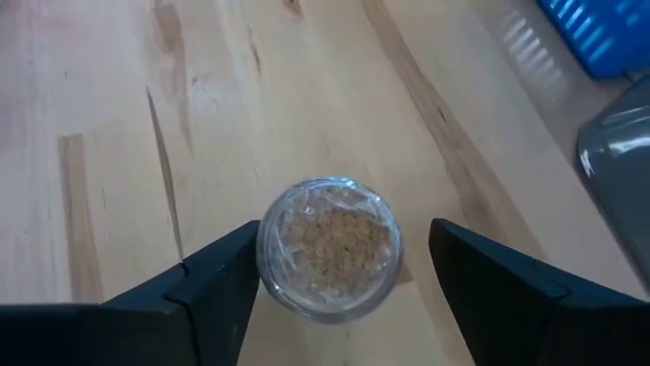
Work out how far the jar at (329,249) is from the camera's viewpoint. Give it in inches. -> roughly 3.2 in
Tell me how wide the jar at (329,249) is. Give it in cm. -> roughly 3.8 cm
